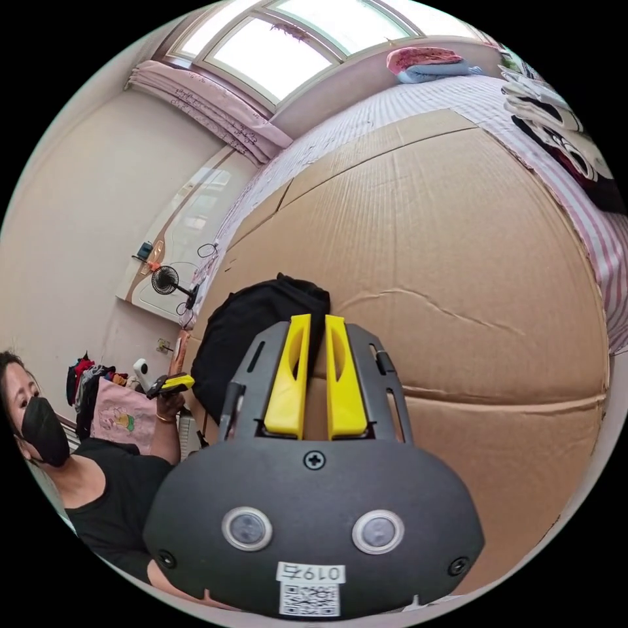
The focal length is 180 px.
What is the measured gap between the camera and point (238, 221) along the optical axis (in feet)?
5.244

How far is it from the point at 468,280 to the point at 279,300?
0.379m

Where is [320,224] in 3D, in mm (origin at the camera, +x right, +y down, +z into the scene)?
(9, -274, 491)

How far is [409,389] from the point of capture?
20.3cm

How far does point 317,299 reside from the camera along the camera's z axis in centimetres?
33.7

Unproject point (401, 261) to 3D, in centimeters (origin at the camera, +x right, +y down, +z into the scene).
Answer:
(13.8, -9.6, 27.5)

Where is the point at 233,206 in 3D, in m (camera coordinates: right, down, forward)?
(-1.152, -1.559, 2.102)

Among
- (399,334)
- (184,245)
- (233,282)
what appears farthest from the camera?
(184,245)

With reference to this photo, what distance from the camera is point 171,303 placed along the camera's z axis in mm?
1618

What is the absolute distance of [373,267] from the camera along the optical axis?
12.20 inches

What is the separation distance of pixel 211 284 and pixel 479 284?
1.445m

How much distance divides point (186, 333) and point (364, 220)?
70.10 inches

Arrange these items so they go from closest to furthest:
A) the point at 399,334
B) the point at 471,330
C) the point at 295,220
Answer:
the point at 471,330
the point at 399,334
the point at 295,220

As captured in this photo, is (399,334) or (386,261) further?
(386,261)

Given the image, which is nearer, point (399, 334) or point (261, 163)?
point (399, 334)

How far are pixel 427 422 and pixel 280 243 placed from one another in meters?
0.650

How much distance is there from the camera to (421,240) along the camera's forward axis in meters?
0.261

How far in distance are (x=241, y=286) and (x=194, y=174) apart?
8.527 feet

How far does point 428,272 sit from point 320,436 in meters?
0.298

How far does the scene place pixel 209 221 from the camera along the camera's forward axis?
1.940 m

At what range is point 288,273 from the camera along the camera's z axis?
0.492m

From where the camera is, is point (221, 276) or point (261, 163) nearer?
point (221, 276)

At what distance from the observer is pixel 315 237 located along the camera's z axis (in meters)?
0.477
